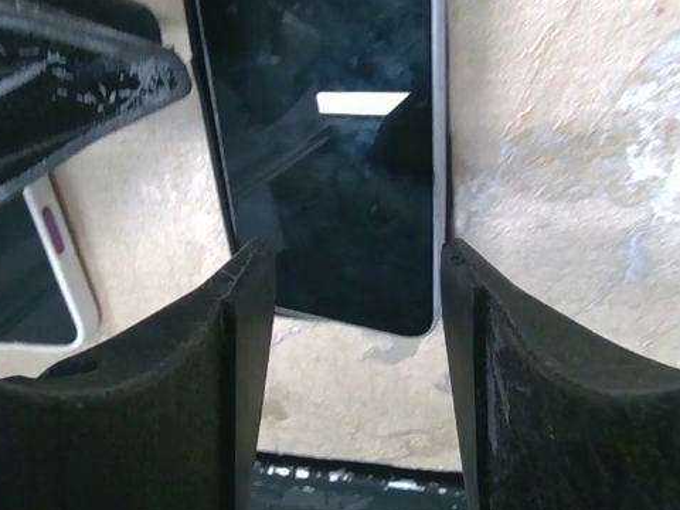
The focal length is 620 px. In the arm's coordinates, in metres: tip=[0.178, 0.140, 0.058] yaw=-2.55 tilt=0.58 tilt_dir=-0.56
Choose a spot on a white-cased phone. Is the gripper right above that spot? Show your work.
White-cased phone: at (9, 276)
Where the gripper would land: (389, 197)
Offset right in the picture ~ -0.150 m
Offset up in the picture ~ -0.050 m
Picture right, in the arm's axes = (cos(yaw), sin(yaw)) = (cos(-2.55), sin(-2.55)) = (-0.830, -0.558)
Picture up, in the arm's axes = (-sin(yaw), cos(yaw)) = (0.558, -0.830)
Move = offset right * picture right + offset up * picture up = -0.150 * (-0.830, -0.558) + (-0.050) * (0.558, -0.830) = (0.097, 0.125) m
Target = tip + move = (0.178, 0.140) + (0.097, 0.125) = (0.275, 0.265) m
Length of the move = sqrt(0.097**2 + 0.125**2) = 0.158 m
Lined up (within 0.02 m)? 0.158 >= 0.02, so no
